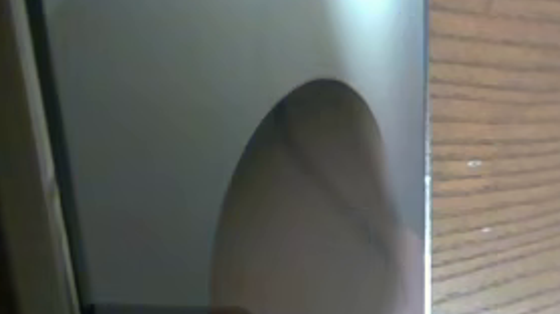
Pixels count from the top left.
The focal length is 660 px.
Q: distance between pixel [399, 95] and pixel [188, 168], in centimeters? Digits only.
4.2
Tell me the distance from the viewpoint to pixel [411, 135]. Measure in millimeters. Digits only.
112
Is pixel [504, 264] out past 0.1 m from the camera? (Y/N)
Y
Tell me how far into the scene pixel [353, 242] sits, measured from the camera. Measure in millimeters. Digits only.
105
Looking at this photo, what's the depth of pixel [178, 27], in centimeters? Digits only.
8.0
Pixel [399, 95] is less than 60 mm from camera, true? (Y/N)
N
